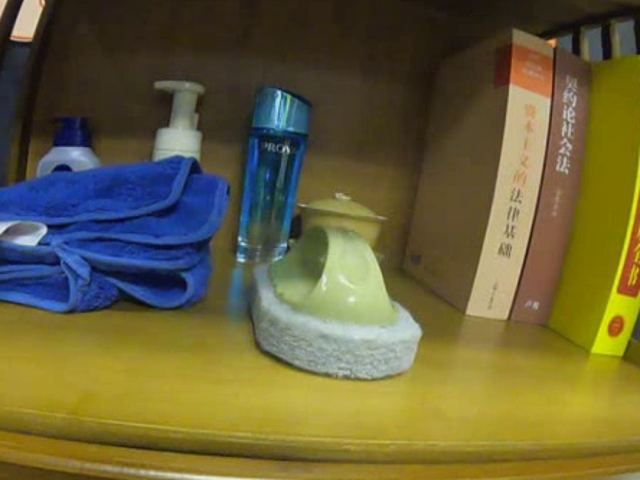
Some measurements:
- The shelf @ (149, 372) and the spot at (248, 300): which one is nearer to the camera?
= shelf @ (149, 372)
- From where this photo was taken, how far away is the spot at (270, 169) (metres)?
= 0.425
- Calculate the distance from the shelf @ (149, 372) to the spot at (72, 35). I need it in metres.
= 0.465
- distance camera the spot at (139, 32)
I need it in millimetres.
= 440
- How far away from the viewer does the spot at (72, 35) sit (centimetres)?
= 42.5
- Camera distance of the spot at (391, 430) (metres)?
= 0.151
